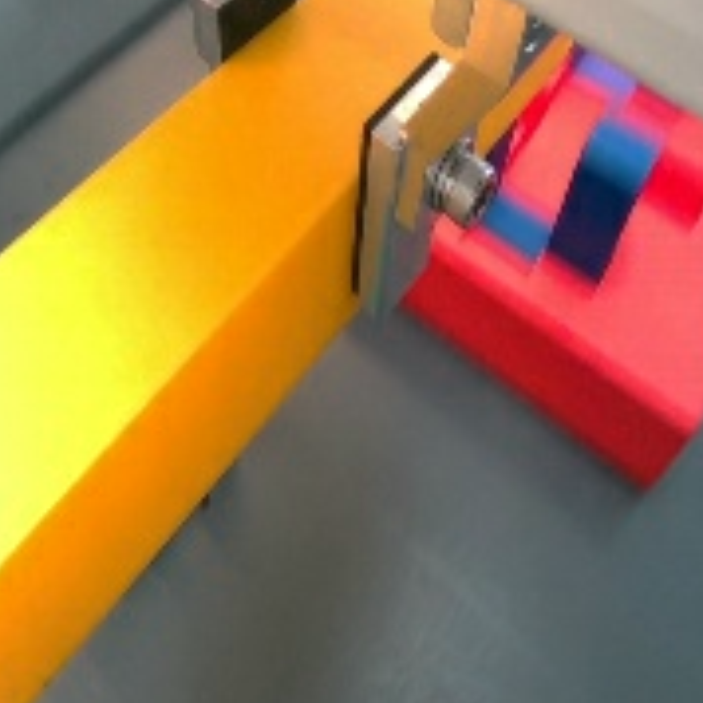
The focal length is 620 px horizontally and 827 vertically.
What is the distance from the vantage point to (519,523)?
0.340 metres

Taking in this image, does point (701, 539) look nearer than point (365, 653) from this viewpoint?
No

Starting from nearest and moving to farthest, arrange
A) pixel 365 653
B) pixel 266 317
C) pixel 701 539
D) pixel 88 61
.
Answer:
pixel 266 317 < pixel 365 653 < pixel 701 539 < pixel 88 61

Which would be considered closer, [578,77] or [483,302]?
[483,302]

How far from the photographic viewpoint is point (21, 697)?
11.2 cm

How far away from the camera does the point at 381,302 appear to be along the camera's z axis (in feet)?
0.482

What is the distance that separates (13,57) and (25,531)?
0.444 m

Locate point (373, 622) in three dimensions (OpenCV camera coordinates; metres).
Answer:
(0.010, 0.101, 0.311)

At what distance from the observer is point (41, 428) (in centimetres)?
10.0

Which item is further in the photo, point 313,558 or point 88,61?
point 88,61

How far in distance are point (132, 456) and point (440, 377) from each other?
0.284m

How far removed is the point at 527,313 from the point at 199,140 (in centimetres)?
23.9

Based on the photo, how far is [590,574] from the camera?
33.1cm

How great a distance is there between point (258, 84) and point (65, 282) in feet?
0.186

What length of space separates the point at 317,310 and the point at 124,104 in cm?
38.7

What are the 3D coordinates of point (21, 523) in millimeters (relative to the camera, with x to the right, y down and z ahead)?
(-52, 20, 93)

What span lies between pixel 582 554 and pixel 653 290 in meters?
0.111

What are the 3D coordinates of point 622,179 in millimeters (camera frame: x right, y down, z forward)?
(126, -61, 301)

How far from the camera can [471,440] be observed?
359 mm

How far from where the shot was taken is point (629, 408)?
32.5 centimetres

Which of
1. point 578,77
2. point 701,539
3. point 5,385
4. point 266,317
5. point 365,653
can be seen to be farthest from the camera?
point 578,77

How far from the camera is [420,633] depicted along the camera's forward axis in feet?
1.018

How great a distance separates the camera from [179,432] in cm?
11.6
